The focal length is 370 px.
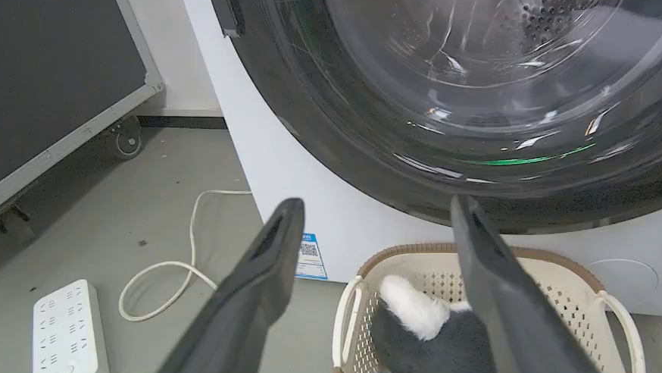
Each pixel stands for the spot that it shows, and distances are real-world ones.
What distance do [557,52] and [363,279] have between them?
1.093 feet

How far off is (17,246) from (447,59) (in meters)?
1.037

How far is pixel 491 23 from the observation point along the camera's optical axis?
33.9 cm

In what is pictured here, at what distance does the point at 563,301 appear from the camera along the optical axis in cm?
42.1

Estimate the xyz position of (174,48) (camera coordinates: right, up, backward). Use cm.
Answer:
(-43.2, 38.6, -109.7)

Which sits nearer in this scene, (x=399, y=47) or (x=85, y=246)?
(x=399, y=47)

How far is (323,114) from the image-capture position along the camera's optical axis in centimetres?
38.3

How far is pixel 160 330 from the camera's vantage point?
2.141 ft

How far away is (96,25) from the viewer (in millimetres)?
984

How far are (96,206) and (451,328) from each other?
937 millimetres

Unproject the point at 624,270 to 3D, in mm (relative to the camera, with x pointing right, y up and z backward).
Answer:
(373, -108, -415)

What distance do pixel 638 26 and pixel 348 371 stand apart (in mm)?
436

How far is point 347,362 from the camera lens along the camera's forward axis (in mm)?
390

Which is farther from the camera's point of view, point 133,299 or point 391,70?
point 133,299

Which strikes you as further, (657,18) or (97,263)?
(97,263)

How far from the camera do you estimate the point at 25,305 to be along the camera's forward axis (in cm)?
77.0

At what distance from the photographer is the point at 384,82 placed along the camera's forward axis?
1.286 feet

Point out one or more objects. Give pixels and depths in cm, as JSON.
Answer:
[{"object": "washing machine door", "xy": [329, 111], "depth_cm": 38.0}, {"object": "black case", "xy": [4, 52], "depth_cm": 81.3}]
